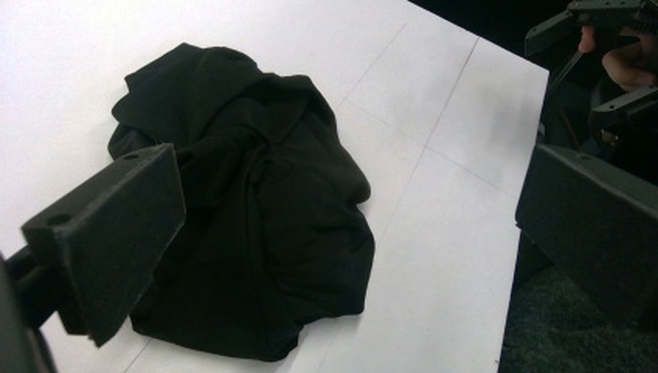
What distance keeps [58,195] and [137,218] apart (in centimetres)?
20.5

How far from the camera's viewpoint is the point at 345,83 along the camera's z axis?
348mm

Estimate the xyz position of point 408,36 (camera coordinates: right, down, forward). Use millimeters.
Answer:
(104, -190, 426)

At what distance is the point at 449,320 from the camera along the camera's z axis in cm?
23.5

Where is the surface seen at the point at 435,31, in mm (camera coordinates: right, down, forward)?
(144, -205, 445)

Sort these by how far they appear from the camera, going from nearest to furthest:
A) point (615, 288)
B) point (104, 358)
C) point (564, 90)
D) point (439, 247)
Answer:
point (615, 288) < point (104, 358) < point (439, 247) < point (564, 90)

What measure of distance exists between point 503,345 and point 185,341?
22.4 centimetres

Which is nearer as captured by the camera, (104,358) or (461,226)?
(104,358)

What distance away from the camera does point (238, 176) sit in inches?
7.80

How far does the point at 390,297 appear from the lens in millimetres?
233

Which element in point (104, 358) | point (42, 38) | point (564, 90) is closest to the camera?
point (104, 358)

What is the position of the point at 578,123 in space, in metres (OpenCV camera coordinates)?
(0.611, -0.152, 0.811)

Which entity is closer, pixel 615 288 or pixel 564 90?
pixel 615 288

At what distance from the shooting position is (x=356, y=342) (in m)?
0.212

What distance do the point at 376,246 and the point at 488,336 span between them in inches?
3.92

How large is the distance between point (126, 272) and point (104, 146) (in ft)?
0.736

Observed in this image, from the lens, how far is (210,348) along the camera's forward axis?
18.6 cm

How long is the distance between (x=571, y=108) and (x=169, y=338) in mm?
995

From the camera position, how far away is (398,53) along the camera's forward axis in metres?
0.401

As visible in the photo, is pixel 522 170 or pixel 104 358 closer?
pixel 104 358

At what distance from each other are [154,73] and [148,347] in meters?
0.190

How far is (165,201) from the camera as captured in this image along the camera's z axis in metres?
0.078

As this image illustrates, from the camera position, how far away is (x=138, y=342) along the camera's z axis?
186mm
